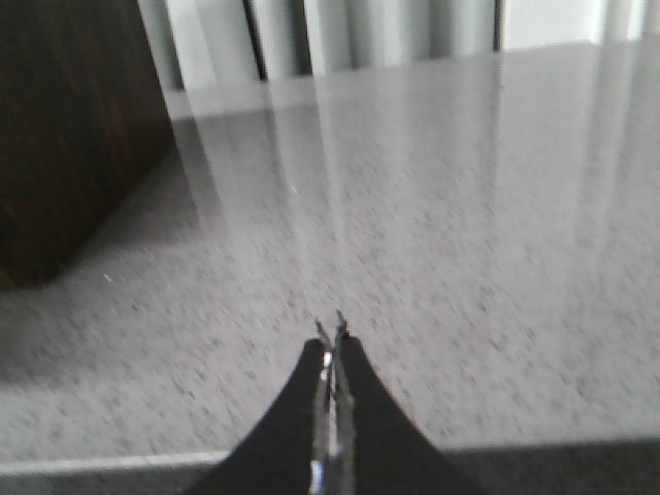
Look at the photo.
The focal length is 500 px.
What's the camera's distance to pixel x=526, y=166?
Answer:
Looks like 0.363 m.
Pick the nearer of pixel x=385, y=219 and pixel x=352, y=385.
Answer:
Pixel x=352, y=385, by the look of it.
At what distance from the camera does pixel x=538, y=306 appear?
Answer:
Roughly 0.229 m.
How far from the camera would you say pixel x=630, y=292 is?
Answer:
It's roughly 0.230 m from the lens.
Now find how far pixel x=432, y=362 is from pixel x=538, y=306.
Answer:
Roughly 0.060 m.
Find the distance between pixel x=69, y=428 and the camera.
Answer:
Looks like 0.199 m.
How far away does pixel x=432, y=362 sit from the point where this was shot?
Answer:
I'd estimate 0.206 m.
